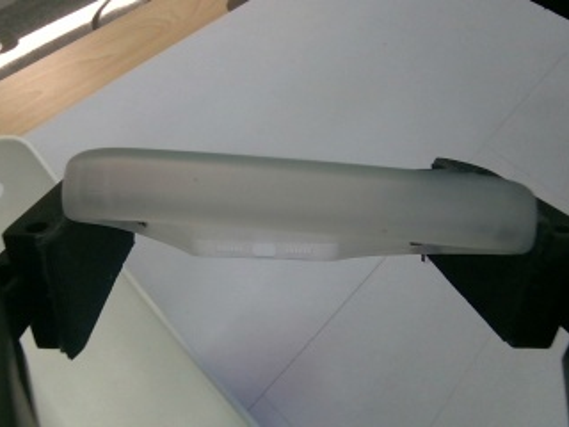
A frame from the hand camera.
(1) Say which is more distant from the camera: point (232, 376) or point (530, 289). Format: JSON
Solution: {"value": "point (232, 376)"}
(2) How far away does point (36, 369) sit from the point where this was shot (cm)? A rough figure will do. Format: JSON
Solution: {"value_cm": 24}
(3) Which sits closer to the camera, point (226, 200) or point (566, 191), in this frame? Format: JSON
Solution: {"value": "point (226, 200)"}
